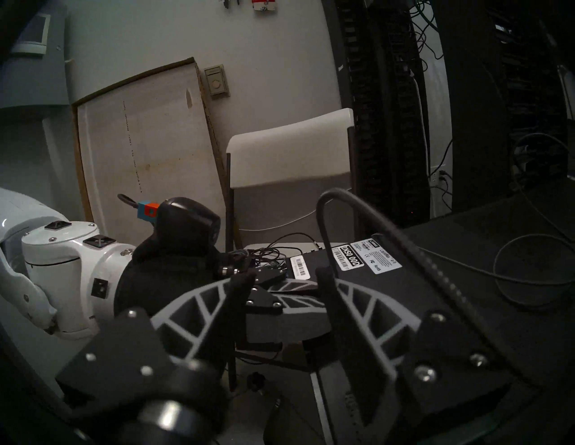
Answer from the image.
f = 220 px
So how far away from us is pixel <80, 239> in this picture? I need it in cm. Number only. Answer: 15
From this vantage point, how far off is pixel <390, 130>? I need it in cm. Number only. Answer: 89
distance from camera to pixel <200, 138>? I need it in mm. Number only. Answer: 844
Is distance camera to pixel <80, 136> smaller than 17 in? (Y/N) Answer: N.
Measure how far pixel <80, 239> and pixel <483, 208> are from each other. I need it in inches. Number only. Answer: 19
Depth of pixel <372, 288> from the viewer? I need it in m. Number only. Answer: 0.20
